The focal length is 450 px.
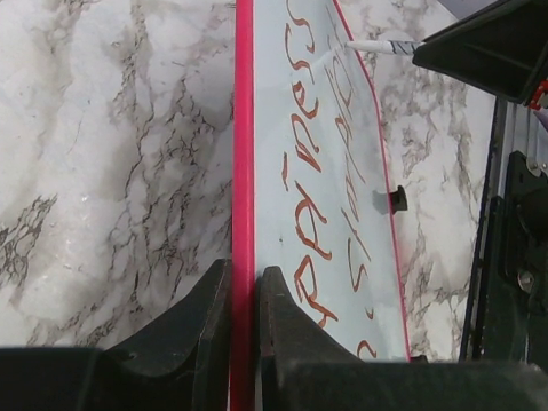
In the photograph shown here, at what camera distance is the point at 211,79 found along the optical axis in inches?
15.60

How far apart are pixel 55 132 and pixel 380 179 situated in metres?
0.270

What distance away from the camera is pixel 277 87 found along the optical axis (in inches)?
7.95

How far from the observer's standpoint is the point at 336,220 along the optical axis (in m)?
0.248

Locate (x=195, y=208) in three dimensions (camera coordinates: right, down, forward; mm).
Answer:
(-61, 3, 343)

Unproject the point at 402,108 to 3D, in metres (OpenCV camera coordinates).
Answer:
(0.147, -0.112, 0.523)

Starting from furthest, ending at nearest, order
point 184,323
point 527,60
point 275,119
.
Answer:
point 527,60, point 275,119, point 184,323

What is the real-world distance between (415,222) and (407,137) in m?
0.103

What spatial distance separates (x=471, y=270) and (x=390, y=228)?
13.8 centimetres

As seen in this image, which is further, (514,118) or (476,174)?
(514,118)

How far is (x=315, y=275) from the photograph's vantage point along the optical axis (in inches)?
7.80

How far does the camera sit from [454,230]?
0.494m

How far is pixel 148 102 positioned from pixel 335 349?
1.035ft

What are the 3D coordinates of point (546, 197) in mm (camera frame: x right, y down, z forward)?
(317, -9, 526)

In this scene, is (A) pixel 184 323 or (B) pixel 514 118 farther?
(B) pixel 514 118

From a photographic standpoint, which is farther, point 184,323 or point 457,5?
point 457,5

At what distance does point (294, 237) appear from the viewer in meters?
0.183

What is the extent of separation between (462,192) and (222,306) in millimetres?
481

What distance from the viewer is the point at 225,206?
1.174 feet

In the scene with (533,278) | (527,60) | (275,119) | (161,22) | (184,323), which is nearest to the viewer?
(184,323)

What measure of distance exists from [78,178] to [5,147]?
49mm

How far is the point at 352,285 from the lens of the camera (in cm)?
25.2

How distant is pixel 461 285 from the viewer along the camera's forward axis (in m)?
0.468
